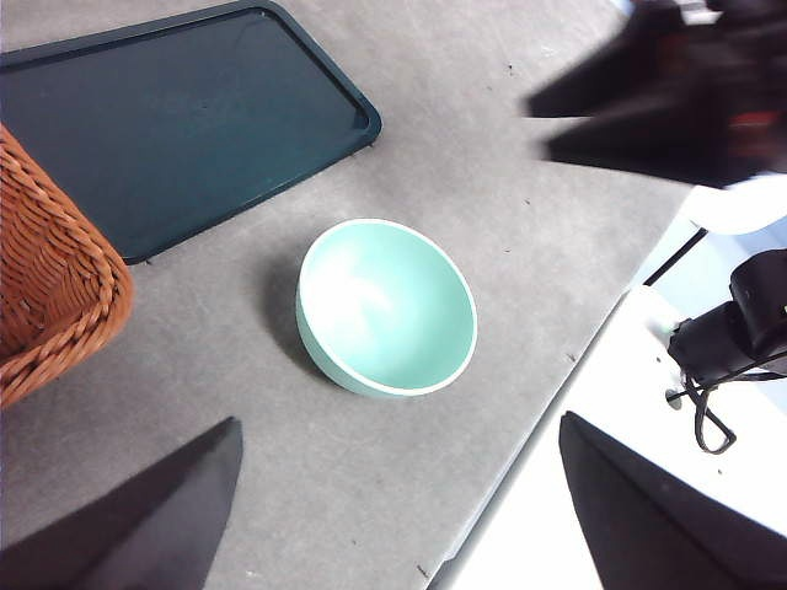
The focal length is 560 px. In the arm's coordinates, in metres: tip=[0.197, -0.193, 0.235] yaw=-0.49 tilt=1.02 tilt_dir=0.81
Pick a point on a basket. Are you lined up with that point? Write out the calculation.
Basket: pixel (67, 289)
Spot straight below the gripper: (242, 575)
Offset right in the picture ≈ -0.112 m
Offset up in the picture ≈ 0.116 m
Picture right, in the arm's axes = (cos(yaw), sin(yaw)) = (cos(-0.49), sin(-0.49)) = (0.882, -0.471)
Picture up, in the arm's axes = (-sin(yaw), cos(yaw)) = (0.471, 0.882)
Move = offset right · picture right + offset up · picture up = -0.112 · (0.882, -0.471) + 0.116 · (0.471, 0.882) = (-0.044, 0.155) m
Goal = tip + move = (0.197, -0.193) + (-0.044, 0.155) = (0.153, -0.038) m
Length of the move = √((-0.044)² + 0.155²) = 0.161 m
Lined up (within 0.02 m)? 0.161 ≥ 0.02, so no
